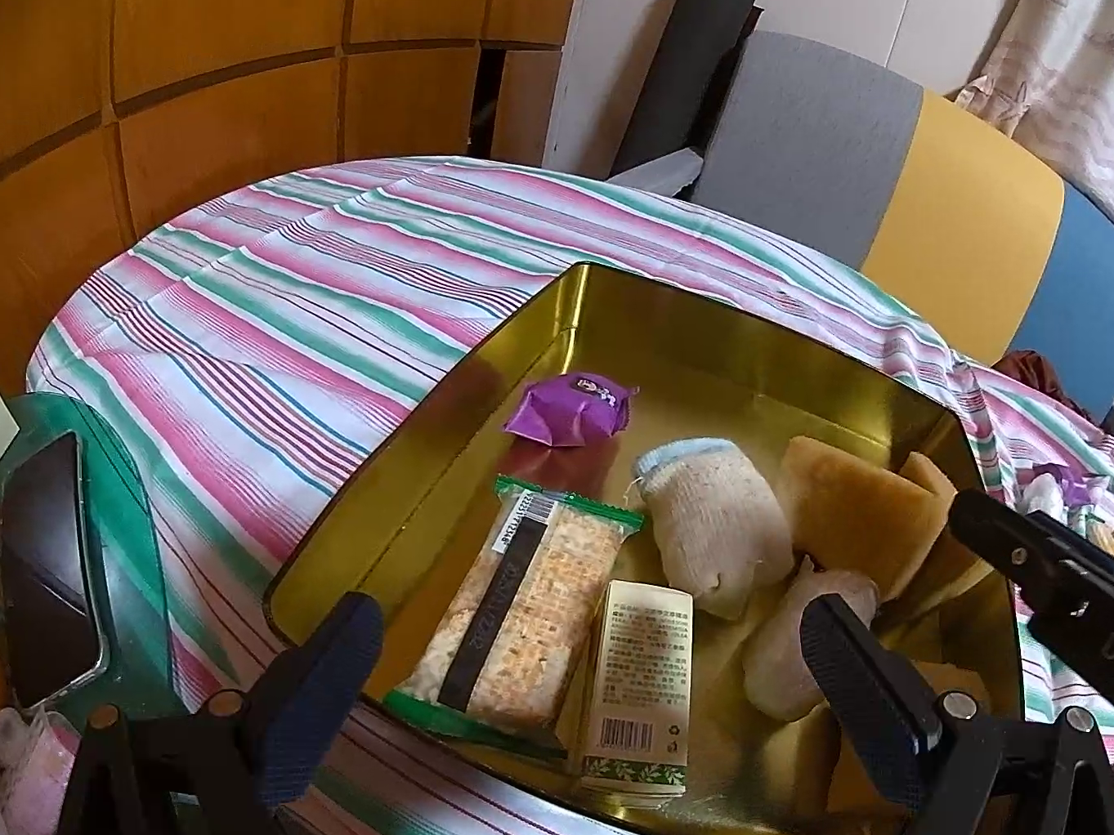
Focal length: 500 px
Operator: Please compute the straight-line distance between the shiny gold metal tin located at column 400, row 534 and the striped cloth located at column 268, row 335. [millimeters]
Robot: About 184 mm.
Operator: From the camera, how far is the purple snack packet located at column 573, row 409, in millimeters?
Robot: About 233 mm.
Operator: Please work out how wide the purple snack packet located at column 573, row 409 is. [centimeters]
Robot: About 5.0 cm.
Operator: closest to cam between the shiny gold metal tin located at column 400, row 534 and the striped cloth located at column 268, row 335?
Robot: The shiny gold metal tin.
